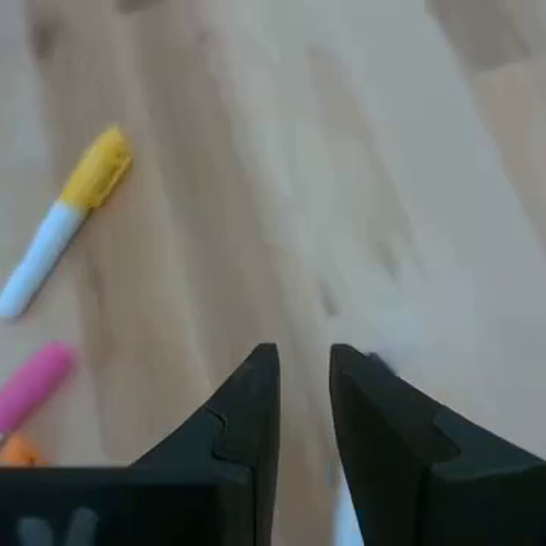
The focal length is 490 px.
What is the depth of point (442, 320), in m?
0.18
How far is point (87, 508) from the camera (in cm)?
3.6
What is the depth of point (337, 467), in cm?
17.0
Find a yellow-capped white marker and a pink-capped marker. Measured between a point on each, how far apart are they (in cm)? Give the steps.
Yellow-capped white marker: pixel (105, 164), depth ≈ 20.0 cm
Pink-capped marker: pixel (31, 385), depth ≈ 17.7 cm
Gap in the image plane ≈ 8.7 cm
Depth gap = 20.0 − 17.7 = 2.3 cm
Straight-line distance = √(gap in the image plane² + depth gap²) = √(8.7² + 2.3²) = 9.0 cm
